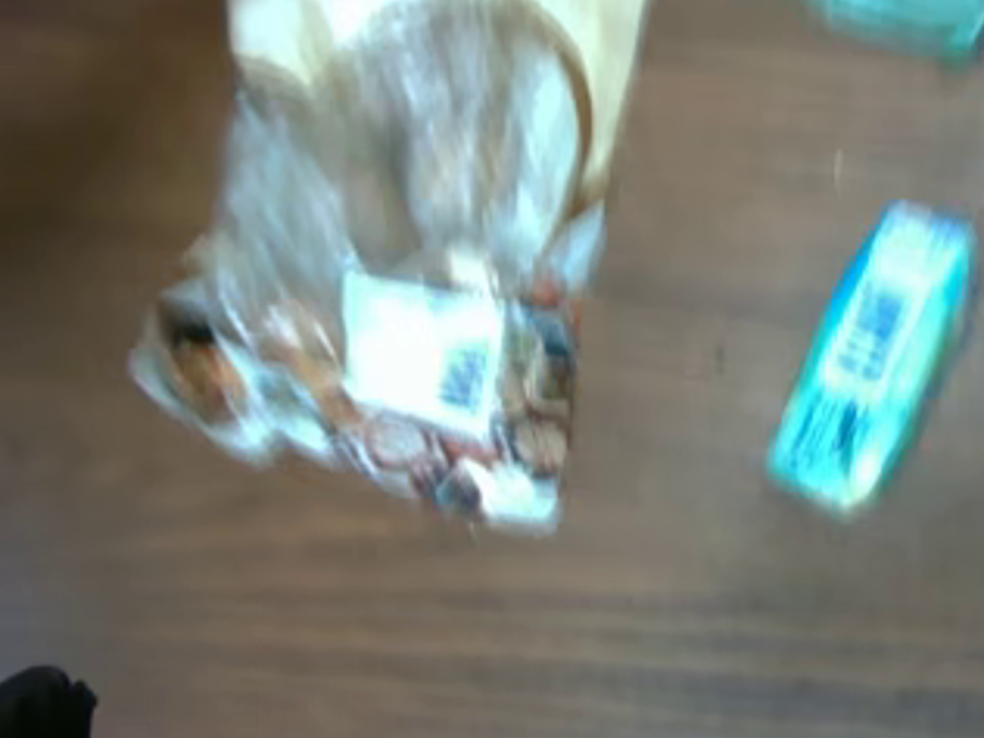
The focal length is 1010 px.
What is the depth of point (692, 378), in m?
0.313
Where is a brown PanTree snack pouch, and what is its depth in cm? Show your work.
Location: (359, 344)
Edges: (238, 98), (608, 167)
Span in the image = sqrt((608 - 238)**2 + (167 - 98)**2) = 376 px
Physical span ~ 11.5 cm
Distance from the camera = focal length * physical span / span in the image = 1010 * 11.5 / 376 = 30.9 cm
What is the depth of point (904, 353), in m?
0.246
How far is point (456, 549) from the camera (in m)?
0.334
